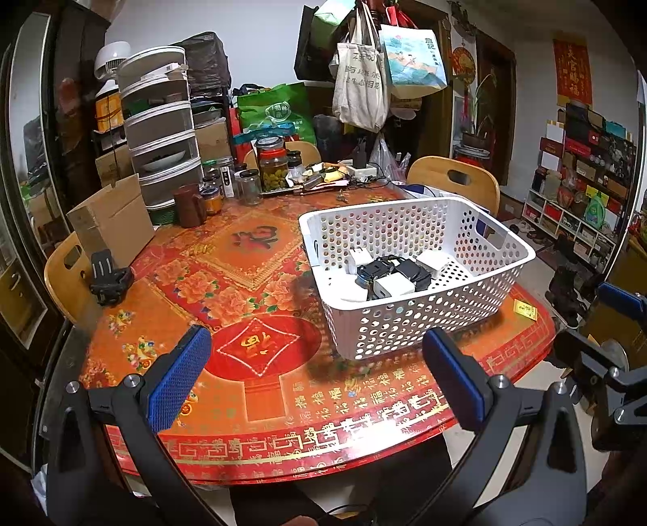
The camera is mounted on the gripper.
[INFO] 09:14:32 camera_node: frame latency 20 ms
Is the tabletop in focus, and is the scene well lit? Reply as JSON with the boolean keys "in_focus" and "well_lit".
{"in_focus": true, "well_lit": true}

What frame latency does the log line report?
20 ms

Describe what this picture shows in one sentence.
Black gripper arms with blue pads reach toward a dining table with a red patterned cover, which holds a white basket, jars and a cardboard box in a cluttered room.

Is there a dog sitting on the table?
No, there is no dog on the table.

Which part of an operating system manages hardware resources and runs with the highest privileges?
The kernel

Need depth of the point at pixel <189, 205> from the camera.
654mm

